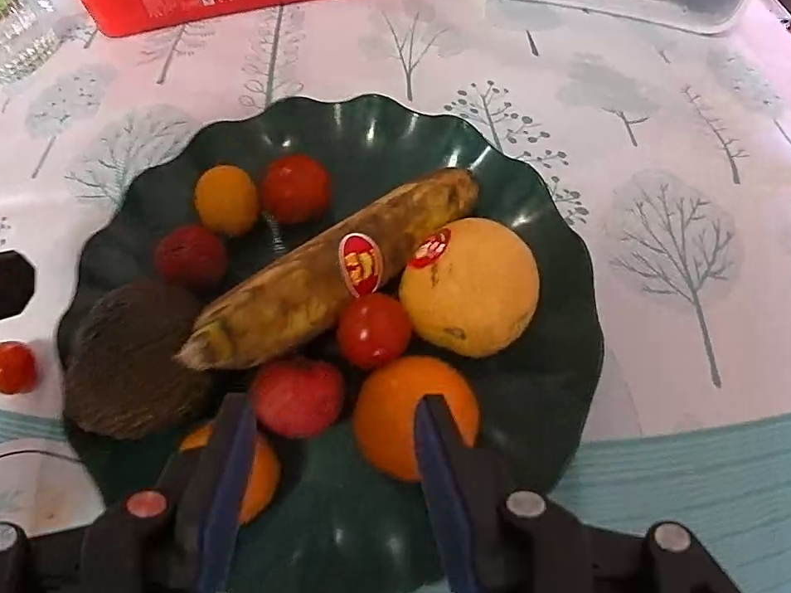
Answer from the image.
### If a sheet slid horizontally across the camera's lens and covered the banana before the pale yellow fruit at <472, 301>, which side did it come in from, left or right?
left

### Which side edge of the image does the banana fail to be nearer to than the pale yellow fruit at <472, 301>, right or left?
right

